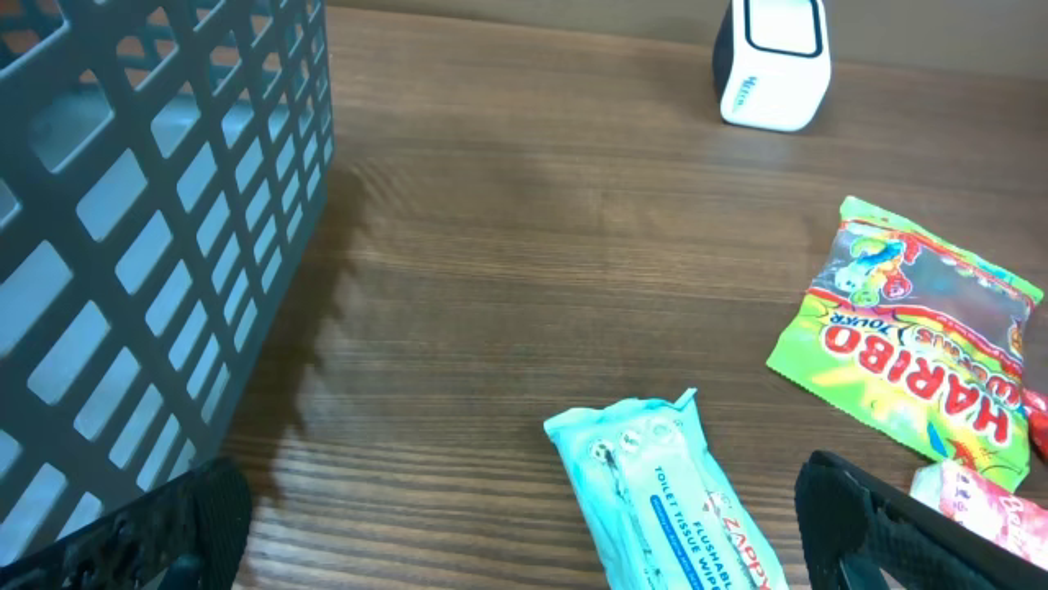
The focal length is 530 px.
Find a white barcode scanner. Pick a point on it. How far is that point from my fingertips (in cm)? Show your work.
Where the fingertips would meet: at (521, 483), depth ≈ 9.5 cm
White barcode scanner: at (773, 43), depth ≈ 47.4 cm
Forward = object depth − fingertip depth = 47.4 − 9.5 = 37.9 cm
Right of the fingertips ≈ 22.3 cm
Down from the fingertips ≈ -26.0 cm
Straight-line distance = √(forward² + right² + down²) = √(37.9² + 22.3² + (-26.0)²) = 51.1 cm
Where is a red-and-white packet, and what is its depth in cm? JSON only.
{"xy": [1002, 517], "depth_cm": 25.2}
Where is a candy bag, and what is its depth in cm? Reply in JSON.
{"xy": [901, 341], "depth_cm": 32.8}
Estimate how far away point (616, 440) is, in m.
0.263
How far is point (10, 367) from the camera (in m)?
0.118
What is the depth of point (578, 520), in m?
0.263
